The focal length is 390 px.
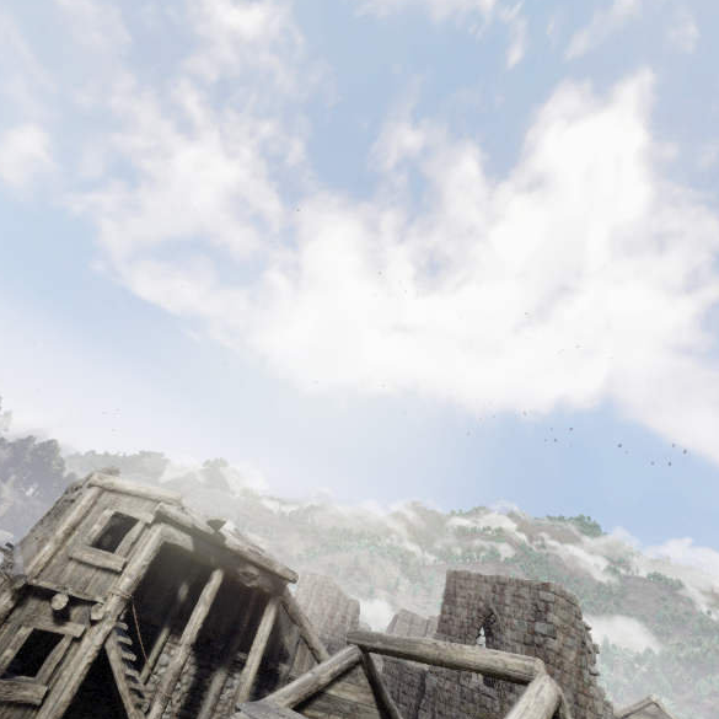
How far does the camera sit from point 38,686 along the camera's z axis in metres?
8.91

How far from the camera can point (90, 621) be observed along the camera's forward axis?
9.90 metres

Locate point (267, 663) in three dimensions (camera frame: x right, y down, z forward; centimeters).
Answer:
(-323, 1073, 1357)

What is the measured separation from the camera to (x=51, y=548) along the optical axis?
975 cm

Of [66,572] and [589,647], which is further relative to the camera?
[589,647]

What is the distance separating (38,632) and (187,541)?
7.99 meters

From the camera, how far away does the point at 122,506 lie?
11.0 meters

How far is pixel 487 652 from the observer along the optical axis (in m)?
7.57

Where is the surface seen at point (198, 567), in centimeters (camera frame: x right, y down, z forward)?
(-555, 730, 1340)

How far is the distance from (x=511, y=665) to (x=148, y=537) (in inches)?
381

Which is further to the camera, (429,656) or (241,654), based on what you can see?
(241,654)

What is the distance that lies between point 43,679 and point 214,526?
469 centimetres

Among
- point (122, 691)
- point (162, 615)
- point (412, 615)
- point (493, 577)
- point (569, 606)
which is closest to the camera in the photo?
point (122, 691)

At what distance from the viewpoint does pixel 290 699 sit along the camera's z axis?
26.1 feet

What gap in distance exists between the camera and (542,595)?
1641 cm

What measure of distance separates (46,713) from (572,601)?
18037 millimetres

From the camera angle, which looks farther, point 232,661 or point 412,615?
point 412,615

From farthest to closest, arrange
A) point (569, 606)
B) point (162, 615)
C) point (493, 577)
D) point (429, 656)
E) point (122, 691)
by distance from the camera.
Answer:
point (493, 577) → point (569, 606) → point (162, 615) → point (122, 691) → point (429, 656)

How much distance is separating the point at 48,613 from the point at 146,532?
257 centimetres

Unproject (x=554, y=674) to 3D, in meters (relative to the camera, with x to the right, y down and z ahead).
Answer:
(7.38, 12.08, 14.80)

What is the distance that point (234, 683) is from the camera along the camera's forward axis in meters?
13.2

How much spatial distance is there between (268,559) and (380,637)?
4.69 m

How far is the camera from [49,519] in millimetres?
13743
